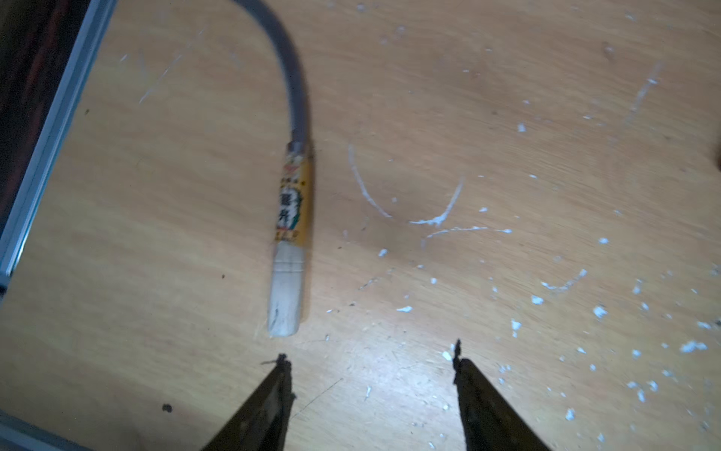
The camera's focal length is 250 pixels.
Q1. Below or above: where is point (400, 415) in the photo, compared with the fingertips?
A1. In the photo, point (400, 415) is below the fingertips.

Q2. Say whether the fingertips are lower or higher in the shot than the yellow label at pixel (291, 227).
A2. In the shot, the fingertips appear lower than the yellow label at pixel (291, 227).

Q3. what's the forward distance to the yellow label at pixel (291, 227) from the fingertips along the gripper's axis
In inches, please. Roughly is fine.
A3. The remaining forward travel before the fingers are even with the yellow label at pixel (291, 227) is 4 inches.

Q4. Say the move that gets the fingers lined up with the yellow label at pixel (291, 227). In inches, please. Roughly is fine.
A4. Along its own axes, the gripper should go toward the yellow label at pixel (291, 227) by 2 inches left and 0 inches up.

